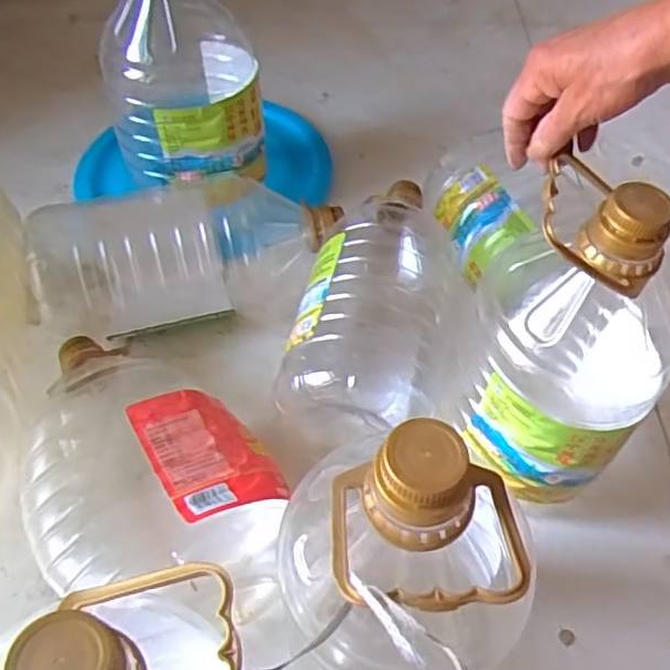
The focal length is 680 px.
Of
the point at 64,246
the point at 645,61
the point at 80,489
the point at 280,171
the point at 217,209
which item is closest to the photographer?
the point at 645,61

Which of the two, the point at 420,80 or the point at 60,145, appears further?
the point at 420,80

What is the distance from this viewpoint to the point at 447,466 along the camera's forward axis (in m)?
0.31

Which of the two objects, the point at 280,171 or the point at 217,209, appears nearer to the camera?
the point at 217,209

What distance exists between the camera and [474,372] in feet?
2.31

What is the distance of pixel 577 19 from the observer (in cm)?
129.1

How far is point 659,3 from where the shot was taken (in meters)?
0.34

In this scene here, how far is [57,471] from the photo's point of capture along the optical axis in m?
0.55

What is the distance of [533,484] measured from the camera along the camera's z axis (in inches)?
22.25

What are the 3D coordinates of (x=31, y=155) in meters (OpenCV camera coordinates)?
(-0.410, -0.242, 0.920)

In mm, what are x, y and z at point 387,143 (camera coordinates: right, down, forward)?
(76, -276, 979)

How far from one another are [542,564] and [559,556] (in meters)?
0.02

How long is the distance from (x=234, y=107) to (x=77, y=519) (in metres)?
0.43

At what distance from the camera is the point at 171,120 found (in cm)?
69.4

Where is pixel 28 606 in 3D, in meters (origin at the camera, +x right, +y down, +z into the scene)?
(-0.254, 0.225, 0.564)

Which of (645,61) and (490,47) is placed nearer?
(645,61)

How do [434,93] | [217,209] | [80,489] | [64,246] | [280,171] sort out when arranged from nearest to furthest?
[80,489] → [64,246] → [217,209] → [280,171] → [434,93]

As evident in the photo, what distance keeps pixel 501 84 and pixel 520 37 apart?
187 mm

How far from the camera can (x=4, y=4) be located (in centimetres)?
113.7

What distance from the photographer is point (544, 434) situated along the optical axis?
506mm

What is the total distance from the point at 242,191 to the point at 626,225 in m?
0.47

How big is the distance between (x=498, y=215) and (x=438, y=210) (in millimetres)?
75

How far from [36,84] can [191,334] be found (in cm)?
53.0
